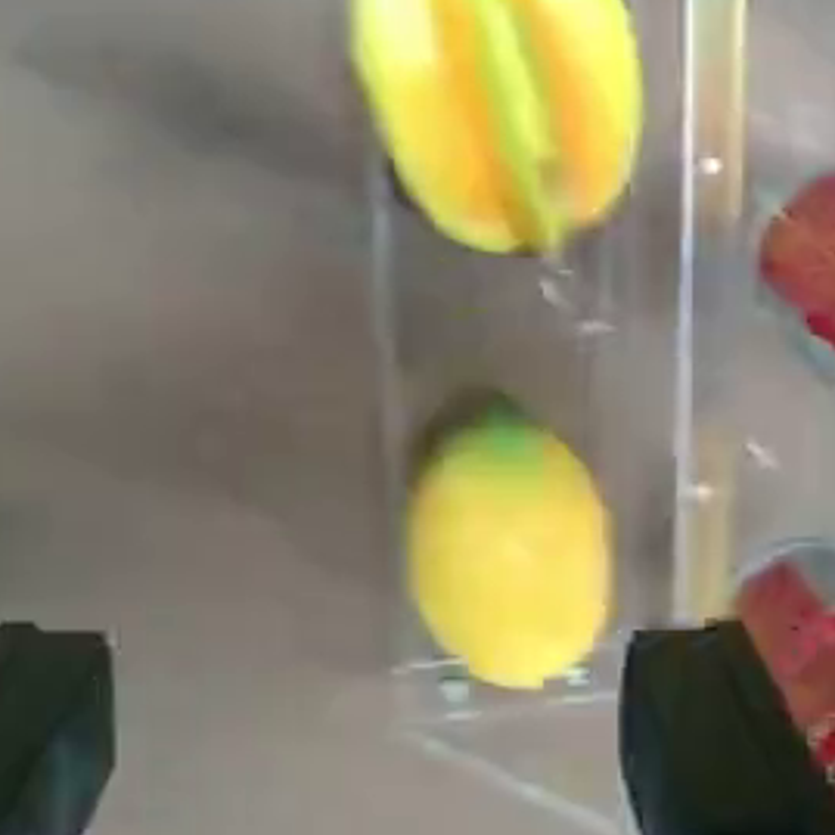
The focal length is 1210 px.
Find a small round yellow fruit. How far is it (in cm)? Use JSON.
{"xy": [510, 550], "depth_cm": 33.2}
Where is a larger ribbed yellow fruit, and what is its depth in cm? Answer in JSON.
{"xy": [498, 94], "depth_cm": 29.2}
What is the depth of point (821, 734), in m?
0.272
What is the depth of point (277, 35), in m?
0.343
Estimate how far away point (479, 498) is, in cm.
33.5
